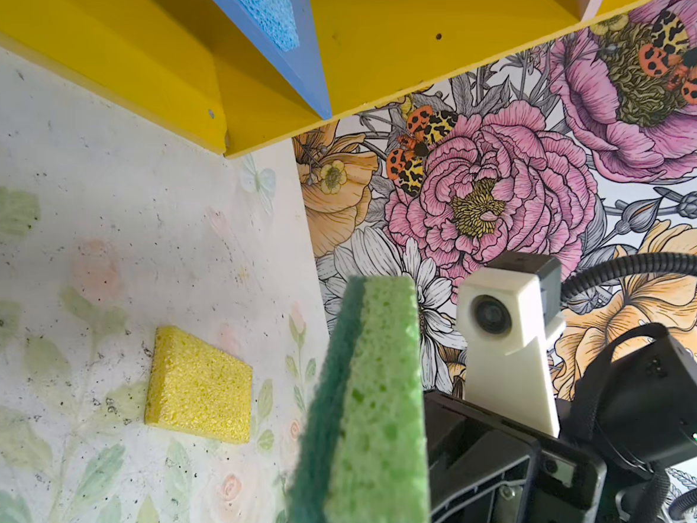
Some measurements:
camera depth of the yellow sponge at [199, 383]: 35.2 centimetres
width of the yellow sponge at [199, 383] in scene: 7.7 centimetres
